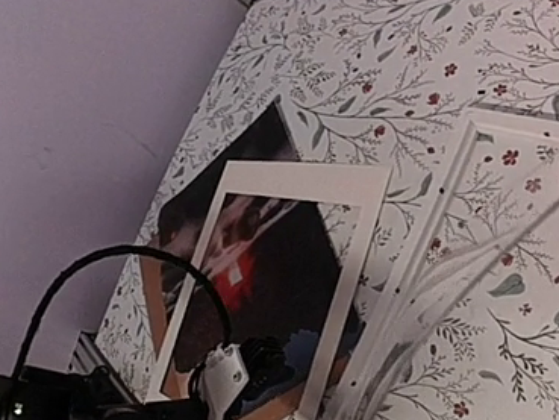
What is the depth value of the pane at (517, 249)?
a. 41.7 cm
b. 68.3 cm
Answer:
a
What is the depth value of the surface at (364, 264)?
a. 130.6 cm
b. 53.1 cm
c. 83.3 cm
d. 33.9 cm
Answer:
b
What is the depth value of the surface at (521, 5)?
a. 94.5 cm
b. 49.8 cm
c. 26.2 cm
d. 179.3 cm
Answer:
b
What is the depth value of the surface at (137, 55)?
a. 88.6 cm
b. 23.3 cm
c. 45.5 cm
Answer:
a
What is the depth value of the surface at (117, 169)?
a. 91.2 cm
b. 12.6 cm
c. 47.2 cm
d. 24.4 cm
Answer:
a
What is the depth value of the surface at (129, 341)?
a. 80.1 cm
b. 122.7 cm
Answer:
a
